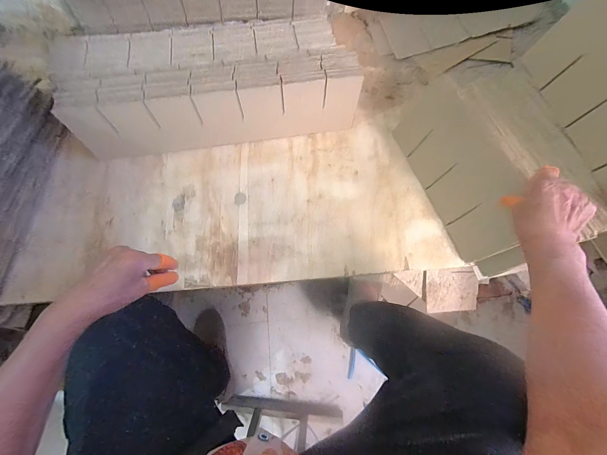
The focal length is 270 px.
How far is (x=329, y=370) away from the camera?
731 mm

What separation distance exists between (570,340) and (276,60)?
579 millimetres

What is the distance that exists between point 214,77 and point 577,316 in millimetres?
605

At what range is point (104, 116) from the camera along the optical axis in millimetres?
497

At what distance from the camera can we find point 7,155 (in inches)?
19.75

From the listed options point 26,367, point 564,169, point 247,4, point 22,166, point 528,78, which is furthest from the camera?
point 247,4

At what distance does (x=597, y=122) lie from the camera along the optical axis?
0.400 metres

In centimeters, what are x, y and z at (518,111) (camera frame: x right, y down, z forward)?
(36.7, -19.8, 45.9)

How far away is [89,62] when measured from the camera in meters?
0.506

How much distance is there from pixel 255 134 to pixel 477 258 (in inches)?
19.58

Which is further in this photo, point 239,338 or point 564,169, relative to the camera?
point 239,338

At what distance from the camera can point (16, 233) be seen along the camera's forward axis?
0.503 m

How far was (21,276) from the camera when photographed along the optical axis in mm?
486

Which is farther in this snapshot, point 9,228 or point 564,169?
point 9,228

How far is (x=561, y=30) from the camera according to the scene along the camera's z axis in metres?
0.440

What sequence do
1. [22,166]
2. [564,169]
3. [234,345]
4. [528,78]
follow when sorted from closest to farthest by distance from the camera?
[564,169] → [528,78] → [22,166] → [234,345]

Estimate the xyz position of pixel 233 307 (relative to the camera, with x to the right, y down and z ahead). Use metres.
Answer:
(-0.208, 0.236, 0.795)

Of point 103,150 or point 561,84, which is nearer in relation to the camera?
point 561,84

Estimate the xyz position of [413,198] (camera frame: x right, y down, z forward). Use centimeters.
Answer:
(22.2, -5.8, 54.2)

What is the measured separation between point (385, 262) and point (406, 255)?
43 mm

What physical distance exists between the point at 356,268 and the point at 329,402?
0.433 m

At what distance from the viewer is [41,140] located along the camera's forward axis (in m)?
0.554

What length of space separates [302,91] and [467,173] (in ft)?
1.096
